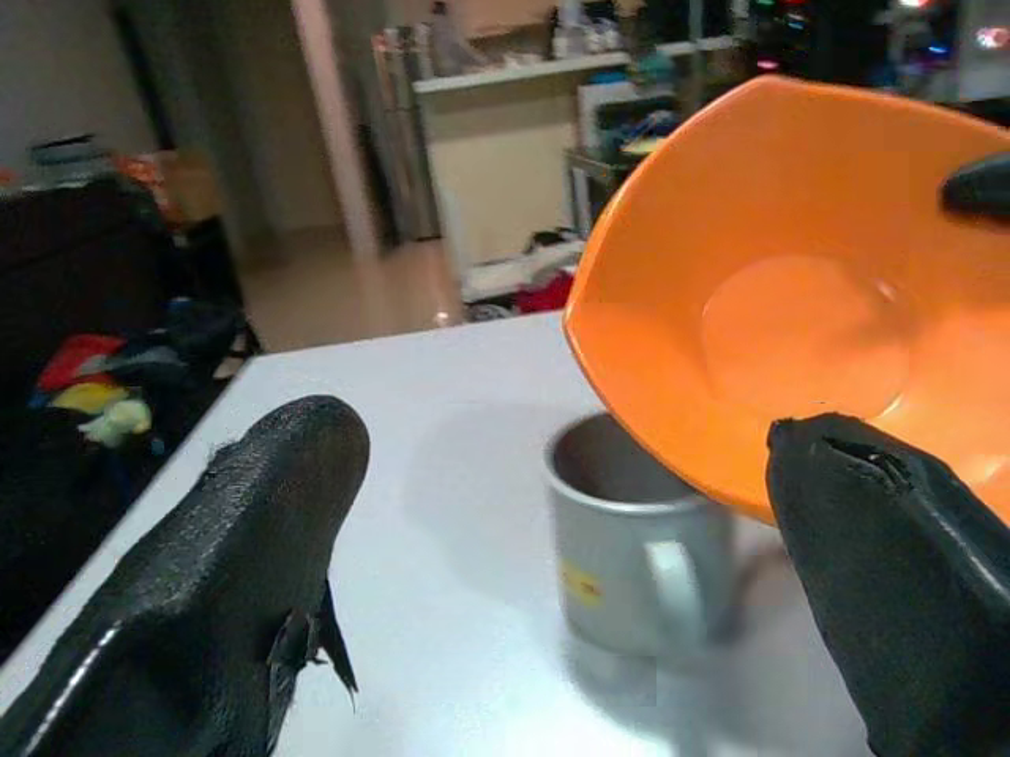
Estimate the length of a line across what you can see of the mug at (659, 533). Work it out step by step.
Physical size ≈ 7.6 cm
Edges: (556, 545), (737, 525)
Size in the image = √((737 − 556)² + (545 − 525)²) = 182 px
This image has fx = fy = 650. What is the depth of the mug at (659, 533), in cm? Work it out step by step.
Depth = focal length × physical size ÷ size in the image = 650 × 7.6 ÷ 182 = 27.1 cm
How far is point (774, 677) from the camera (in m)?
0.26
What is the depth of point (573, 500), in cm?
25.6
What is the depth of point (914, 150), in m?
0.25
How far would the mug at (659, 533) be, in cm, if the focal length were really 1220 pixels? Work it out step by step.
Depth = focal length × physical size ÷ size in the image = 1220 × 7.6 ÷ 182 = 50.9 cm
